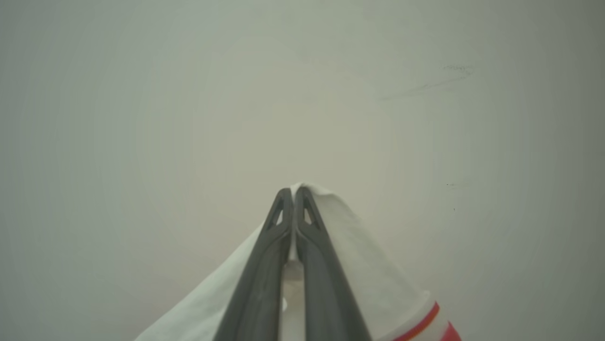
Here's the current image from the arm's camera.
From the camera, how far is the spot at pixel (x=542, y=27) in meters?
0.262
Estimate the distance that separates the spot at pixel (x=542, y=27) and the spot at pixel (x=478, y=144). I need it in meters.
0.161
Estimate depth: the spot at pixel (x=506, y=49). I need it in meters.
0.271
What's the depth of the spot at pixel (x=413, y=143) in this frame in meters?
0.309
Can you measure the spot at pixel (x=526, y=58) to the spot at pixel (x=413, y=143) in meters?
0.165
Give the depth of the spot at pixel (x=484, y=98) relative to the camera. I need it in meters.
0.282
Tell me how far into the scene the spot at pixel (x=526, y=58) sits, measured from the camera. I need it in meters.
0.268
